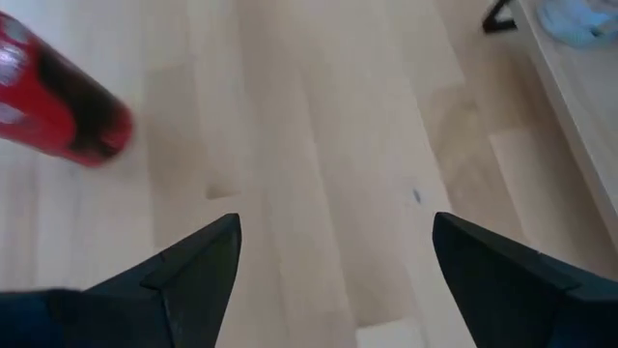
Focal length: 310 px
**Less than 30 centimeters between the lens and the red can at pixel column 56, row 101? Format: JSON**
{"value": true}

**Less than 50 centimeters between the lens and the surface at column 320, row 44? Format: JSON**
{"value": true}

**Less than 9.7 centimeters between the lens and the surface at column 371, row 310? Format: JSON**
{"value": false}

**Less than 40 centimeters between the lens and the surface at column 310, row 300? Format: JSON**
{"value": true}

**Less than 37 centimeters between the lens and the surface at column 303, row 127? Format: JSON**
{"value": true}

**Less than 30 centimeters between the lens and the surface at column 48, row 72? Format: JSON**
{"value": true}

